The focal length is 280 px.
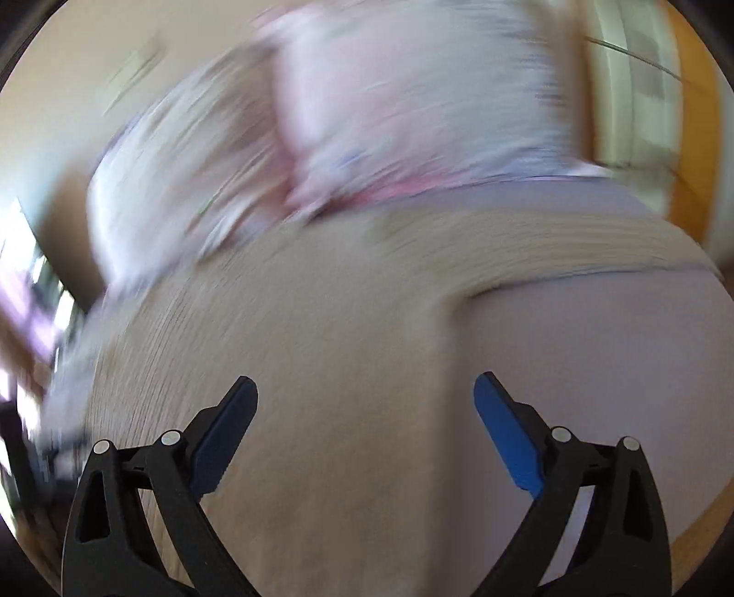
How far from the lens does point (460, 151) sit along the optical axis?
1.049ft

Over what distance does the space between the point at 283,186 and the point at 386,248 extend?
22.2cm

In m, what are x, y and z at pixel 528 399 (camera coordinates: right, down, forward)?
(0.095, 0.059, 0.140)

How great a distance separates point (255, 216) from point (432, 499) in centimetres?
40.4

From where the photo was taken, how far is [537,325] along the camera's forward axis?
174mm

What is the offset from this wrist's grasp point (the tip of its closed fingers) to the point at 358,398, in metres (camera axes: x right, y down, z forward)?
(-0.006, 0.025, 0.040)

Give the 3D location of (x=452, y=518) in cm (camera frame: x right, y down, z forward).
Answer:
(4.2, 10.7, 10.3)

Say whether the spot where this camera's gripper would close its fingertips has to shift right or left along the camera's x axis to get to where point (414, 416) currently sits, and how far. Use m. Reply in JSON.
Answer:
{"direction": "right", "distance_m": 0.026}

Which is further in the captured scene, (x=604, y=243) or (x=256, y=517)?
(x=604, y=243)

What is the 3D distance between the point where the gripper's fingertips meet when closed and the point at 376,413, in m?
0.04

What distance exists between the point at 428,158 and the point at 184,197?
1.227ft

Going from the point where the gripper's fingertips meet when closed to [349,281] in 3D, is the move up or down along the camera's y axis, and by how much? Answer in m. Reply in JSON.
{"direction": "up", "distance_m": 0.052}

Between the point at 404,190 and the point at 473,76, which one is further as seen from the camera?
the point at 404,190

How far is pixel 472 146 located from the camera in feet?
1.03

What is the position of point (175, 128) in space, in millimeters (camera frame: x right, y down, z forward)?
(-311, -276, 318)

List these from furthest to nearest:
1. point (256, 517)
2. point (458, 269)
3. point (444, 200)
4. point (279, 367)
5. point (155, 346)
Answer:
point (444, 200)
point (155, 346)
point (458, 269)
point (279, 367)
point (256, 517)

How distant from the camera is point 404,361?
17.9 centimetres

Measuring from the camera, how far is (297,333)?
0.22 meters

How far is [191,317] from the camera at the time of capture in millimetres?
289

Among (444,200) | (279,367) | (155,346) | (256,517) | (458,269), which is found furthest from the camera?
(444,200)

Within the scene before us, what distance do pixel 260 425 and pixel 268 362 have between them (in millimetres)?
54

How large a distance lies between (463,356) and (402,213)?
0.672 feet

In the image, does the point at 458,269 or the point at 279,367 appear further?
the point at 458,269

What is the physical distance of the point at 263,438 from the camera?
161 millimetres

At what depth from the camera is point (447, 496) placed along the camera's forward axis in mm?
113

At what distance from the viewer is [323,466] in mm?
141

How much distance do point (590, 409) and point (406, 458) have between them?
11.3 cm
